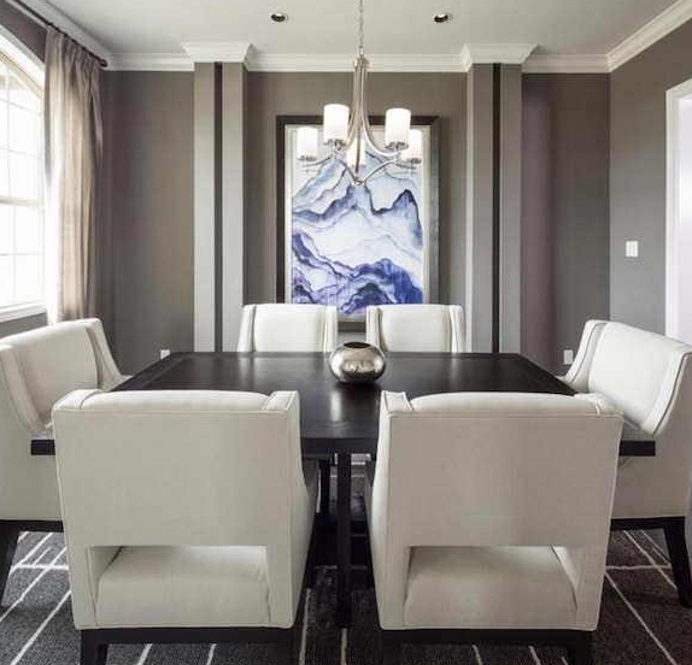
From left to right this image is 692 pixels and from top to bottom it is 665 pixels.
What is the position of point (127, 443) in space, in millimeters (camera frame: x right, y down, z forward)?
(-445, 227, 1248)

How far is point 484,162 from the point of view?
14.5 feet

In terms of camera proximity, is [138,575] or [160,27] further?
[160,27]

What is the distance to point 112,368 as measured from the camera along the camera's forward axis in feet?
8.49

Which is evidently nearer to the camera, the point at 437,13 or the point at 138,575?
the point at 138,575

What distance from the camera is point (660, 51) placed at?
396 centimetres

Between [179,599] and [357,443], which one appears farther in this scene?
[357,443]

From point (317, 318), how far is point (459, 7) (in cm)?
212

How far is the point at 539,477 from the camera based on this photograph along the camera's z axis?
1247 mm

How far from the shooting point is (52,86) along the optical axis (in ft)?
12.5

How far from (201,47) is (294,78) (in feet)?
2.27

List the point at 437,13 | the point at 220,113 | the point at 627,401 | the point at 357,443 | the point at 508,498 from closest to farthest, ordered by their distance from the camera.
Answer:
the point at 508,498 < the point at 357,443 < the point at 627,401 < the point at 437,13 < the point at 220,113

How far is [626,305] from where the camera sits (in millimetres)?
4450

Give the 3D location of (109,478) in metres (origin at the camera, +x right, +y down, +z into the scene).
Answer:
(-0.49, 0.30, 1.27)

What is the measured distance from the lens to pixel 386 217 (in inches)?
182

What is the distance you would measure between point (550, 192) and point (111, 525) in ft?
13.9

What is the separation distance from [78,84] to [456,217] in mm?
2771

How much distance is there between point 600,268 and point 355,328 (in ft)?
6.42

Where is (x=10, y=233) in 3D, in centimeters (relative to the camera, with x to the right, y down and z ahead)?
(-207, -61, 381)

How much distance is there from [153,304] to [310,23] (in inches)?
91.1

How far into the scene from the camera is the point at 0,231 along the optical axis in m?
3.71

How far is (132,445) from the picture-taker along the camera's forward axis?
125 cm

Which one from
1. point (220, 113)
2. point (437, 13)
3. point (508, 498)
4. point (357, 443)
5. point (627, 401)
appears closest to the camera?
point (508, 498)
